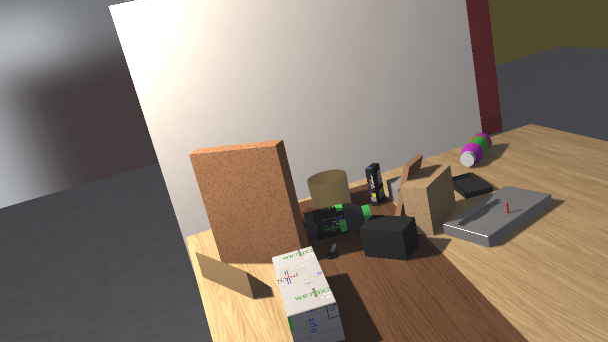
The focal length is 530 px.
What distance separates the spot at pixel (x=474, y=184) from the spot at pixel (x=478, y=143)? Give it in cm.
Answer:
~14 cm
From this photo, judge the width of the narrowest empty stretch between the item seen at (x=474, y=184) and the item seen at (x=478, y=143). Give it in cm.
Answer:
~4 cm
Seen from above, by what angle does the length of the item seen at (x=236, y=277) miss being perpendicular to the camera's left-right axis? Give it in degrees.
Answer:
~39 degrees
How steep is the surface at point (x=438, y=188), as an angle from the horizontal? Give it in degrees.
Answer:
~90 degrees
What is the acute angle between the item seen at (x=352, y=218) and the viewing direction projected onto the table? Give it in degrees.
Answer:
~89 degrees
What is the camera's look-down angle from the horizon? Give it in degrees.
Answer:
~18 degrees
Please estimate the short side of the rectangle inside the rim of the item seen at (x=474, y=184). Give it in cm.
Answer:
~5 cm
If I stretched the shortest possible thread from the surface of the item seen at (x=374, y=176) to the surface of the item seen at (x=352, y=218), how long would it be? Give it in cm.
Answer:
~7 cm
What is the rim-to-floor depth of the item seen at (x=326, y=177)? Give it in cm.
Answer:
~7 cm
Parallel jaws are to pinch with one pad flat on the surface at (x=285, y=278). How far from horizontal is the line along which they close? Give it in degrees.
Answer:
~90 degrees
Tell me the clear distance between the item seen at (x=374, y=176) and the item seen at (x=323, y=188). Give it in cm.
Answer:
~4 cm
